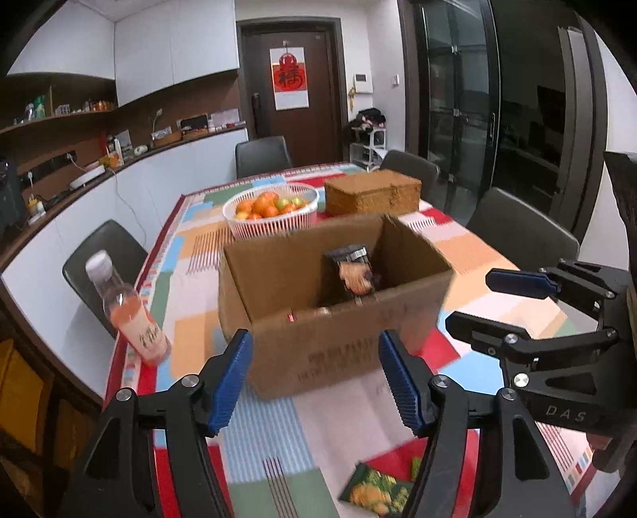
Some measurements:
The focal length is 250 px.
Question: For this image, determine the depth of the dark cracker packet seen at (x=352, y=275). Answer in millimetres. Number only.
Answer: 330

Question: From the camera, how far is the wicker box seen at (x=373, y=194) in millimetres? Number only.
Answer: 573

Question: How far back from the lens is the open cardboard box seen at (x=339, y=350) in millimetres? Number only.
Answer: 234

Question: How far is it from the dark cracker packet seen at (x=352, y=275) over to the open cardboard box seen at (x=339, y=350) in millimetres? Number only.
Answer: 124

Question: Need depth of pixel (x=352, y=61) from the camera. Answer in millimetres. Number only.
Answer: 1688

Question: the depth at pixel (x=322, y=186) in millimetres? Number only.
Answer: 900

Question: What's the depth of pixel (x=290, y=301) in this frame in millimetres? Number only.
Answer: 374

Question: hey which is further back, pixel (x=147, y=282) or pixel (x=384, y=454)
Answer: pixel (x=147, y=282)

